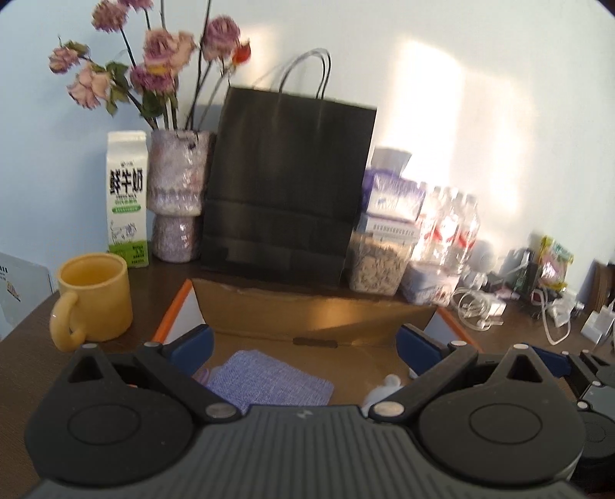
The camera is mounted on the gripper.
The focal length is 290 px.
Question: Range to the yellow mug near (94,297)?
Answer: 24.5 cm.

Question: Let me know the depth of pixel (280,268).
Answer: 50.6 cm.

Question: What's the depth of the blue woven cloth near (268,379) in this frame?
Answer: 23.6 cm.

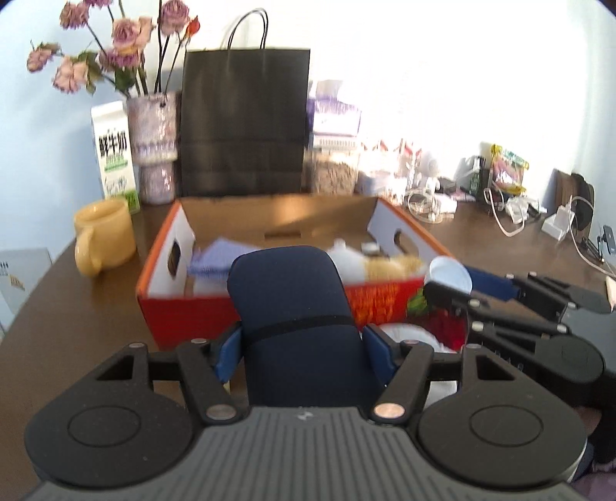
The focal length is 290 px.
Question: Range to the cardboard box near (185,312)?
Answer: 22.7 cm.

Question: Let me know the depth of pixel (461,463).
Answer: 3.8 cm.

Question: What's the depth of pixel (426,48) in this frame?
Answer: 56.4 cm.

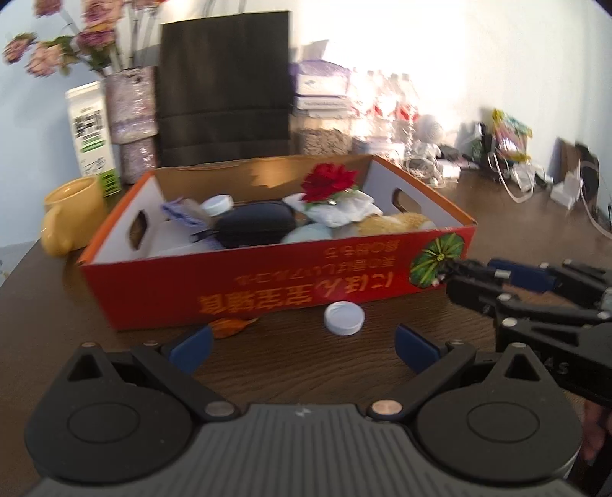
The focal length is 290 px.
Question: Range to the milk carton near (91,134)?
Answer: 38.4 cm.

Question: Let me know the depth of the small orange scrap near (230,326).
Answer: 20.6 cm.

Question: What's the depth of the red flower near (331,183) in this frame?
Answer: 25.7 cm.

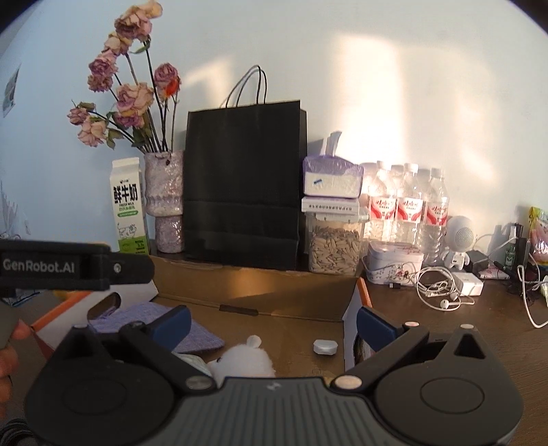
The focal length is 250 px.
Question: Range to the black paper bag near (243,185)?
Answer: 48.7 cm.

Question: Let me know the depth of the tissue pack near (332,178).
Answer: 41.7 cm.

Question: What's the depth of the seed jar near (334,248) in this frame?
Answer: 46.7 cm.

